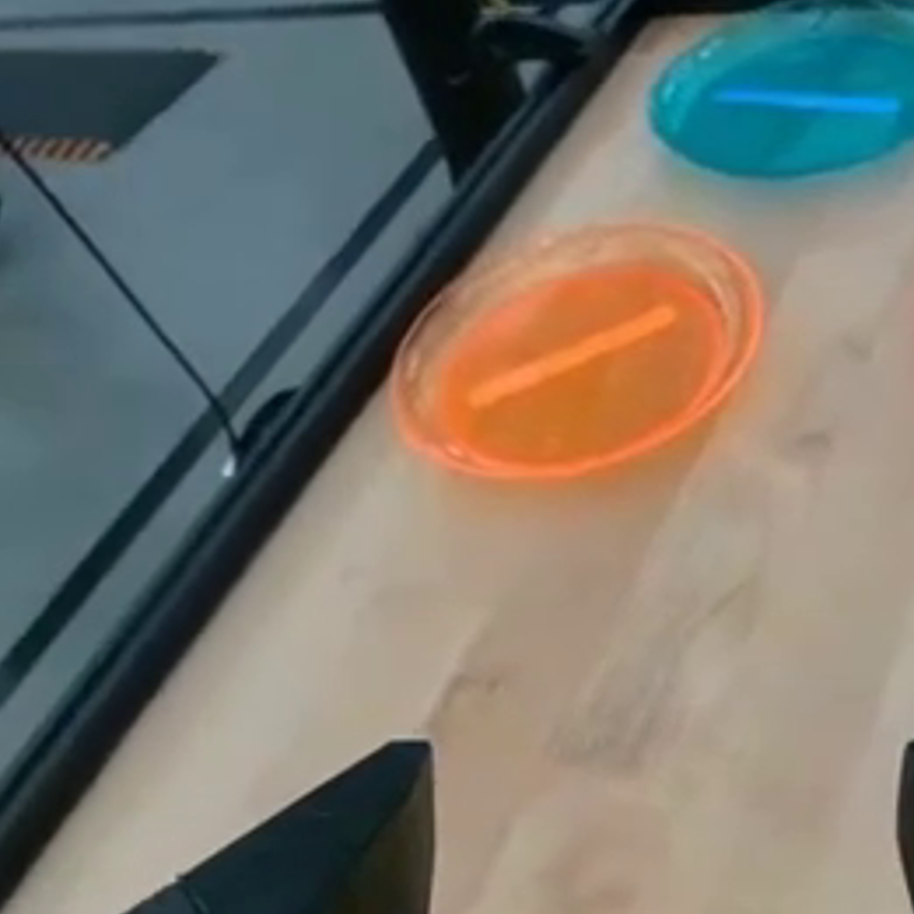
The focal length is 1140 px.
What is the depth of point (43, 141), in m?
3.065
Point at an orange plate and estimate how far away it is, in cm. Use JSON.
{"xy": [579, 351], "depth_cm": 48.9}
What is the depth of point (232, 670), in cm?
43.6
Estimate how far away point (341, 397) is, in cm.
50.5
